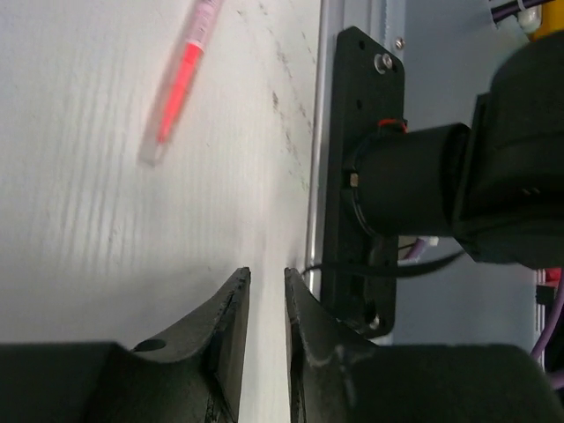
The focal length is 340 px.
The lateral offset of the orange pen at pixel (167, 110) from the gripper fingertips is 42 mm to the left.
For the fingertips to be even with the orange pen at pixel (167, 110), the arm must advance 49 mm.
